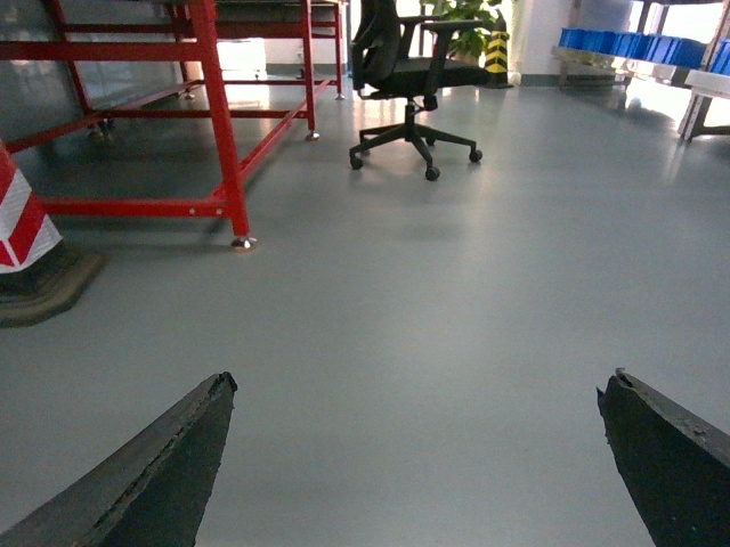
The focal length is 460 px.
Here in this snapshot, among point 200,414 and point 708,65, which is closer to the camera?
point 200,414

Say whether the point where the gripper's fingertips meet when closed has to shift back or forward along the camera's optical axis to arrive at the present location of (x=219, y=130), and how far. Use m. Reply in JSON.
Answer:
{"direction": "forward", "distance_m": 1.128}

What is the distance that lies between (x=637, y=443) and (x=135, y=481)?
0.088 metres

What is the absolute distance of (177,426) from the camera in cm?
8.1

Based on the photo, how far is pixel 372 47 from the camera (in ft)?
6.252

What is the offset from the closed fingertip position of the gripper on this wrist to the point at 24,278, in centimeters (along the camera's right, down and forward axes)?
(-86.3, -4.0, 101.9)

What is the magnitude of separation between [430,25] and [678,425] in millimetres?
1977

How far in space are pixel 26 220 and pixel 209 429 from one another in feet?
4.464

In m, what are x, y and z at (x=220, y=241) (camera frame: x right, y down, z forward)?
(-0.491, -0.144, 1.486)

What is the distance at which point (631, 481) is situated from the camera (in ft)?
0.294

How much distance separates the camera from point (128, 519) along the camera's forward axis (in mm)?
68

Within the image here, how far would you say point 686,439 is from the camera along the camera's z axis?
0.075 metres

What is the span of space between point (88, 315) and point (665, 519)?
1.294 m

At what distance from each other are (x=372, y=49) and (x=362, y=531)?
1.837 metres

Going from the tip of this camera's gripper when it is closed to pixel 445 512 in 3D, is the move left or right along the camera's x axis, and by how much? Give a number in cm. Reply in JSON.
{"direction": "right", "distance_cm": 10.4}

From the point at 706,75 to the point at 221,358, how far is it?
2.635 m

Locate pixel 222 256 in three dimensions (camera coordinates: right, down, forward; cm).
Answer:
(-45.3, -8.6, 139.2)

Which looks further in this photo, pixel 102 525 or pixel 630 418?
pixel 630 418

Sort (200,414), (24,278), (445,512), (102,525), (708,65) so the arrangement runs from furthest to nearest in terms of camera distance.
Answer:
(708,65)
(24,278)
(445,512)
(200,414)
(102,525)

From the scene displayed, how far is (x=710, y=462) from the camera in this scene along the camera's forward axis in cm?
7.0

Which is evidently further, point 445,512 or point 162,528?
point 445,512

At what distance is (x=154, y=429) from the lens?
0.082 metres

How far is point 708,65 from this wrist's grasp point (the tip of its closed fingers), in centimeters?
301.0

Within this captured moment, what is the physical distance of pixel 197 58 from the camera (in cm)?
112.7

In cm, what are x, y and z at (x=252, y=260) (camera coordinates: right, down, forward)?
(-35.7, -7.4, 137.0)

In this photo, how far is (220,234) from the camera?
152.9 centimetres

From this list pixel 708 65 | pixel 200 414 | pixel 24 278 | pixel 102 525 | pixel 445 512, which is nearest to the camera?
pixel 102 525
